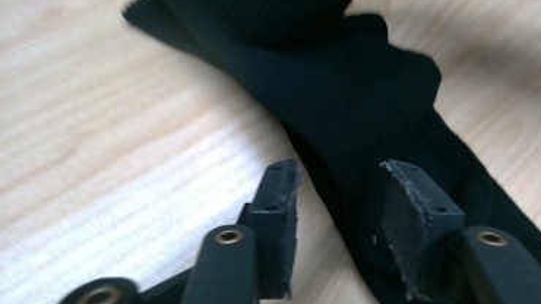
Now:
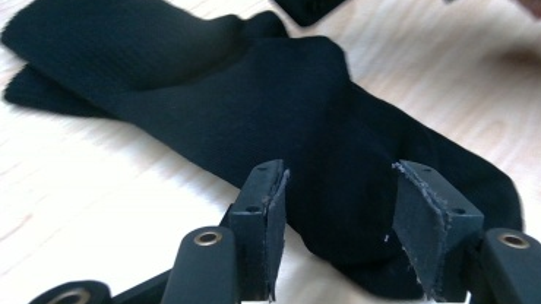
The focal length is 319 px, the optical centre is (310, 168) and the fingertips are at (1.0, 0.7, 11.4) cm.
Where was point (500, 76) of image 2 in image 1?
[524, 80]
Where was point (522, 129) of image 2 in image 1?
[537, 131]
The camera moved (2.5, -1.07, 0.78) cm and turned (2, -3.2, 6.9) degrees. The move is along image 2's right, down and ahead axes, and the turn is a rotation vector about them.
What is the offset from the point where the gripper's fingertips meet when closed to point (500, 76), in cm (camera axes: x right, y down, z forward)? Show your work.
Match in image 1: (524, 80)
Lens distortion: small
Corrected for the turn = (524, 80) rotated by (-2, 3.2, -6.9) degrees = (536, 62)
Disparity in x = 536 − 500 = 36 px
Pixels from centre = 536 − 310 = 226 px
Depth = (focal length × move right − pixels from centre × move ahead) ÷ disparity = (319 × 2.5 − 226 × 0.78) ÷ 36 = (797.5 − 176.28) ÷ 36 = 621.22 ÷ 36 = 17.3 cm
Right of the camera ≈ 10.5 cm
Down from the camera ≈ -5.0 cm
Offset = (right, down, depth) − fingertips = (10.5, -5.0, 17.3) − (1.0, 0.7, 11.4) = (9.5, -5.7, 5.9) cm
Between the fingers? no
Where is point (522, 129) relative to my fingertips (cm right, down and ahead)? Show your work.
Match in image 1: (537, 131)
Lens distortion: small
Corrected for the turn = (537, 131) rotated by (-2, 3.2, -6.9) degrees = (558, 112)
Disparity in x = 558 − 522 = 36 px
Pixels from centre = 558 − 310 = 248 px
Depth = (focal length × move right − pixels from centre × move ahead) ÷ disparity = (319 × 2.5 − 248 × 0.78) ÷ 36 = (797.5 − 193.44) ÷ 36 = 604.06 ÷ 36 = 16.8 cm
Right of the camera = (x − centre x) × depth ÷ focal length = (522 − 310) × 16.8 ÷ 319 = 11.2 cm
Down from the camera = (y − centre y) × depth ÷ focal length = (129 − 168) × 16.8 ÷ 319 = -2.1 cm
Offset = (right, down, depth) − fingertips = (11.2, -2.1, 16.8) − (1.0, 0.7, 11.4) = (10.2, -2.8, 5.4) cm
Between the fingers? no
